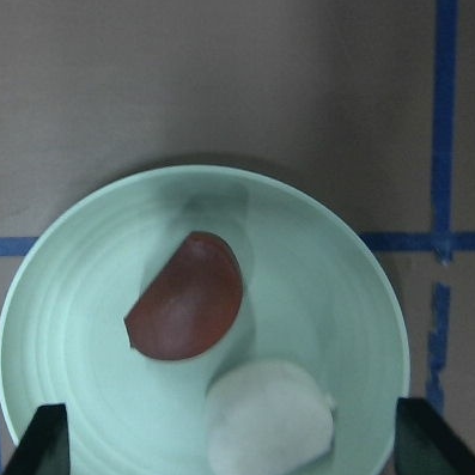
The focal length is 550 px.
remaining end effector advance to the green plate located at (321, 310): 12.0 centimetres
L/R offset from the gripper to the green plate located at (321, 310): 5.5 centimetres to the right
